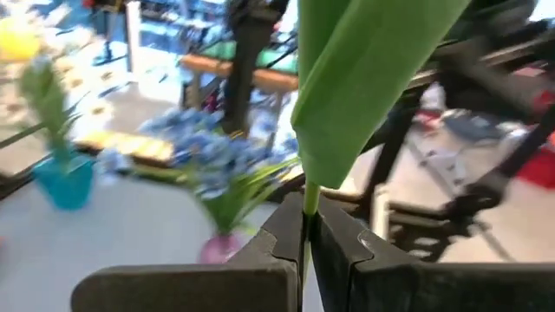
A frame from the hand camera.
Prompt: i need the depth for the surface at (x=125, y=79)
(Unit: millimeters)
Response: 3554 millimeters

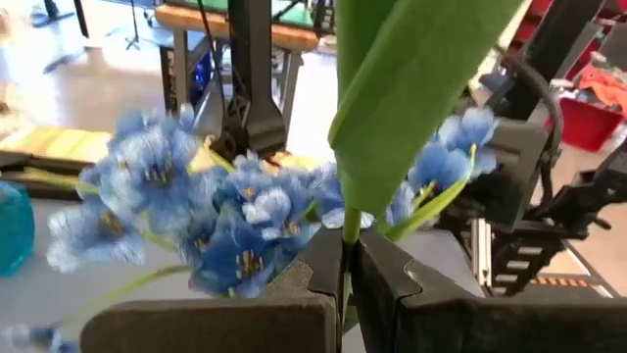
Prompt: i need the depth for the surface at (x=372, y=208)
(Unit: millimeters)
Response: 86 millimeters

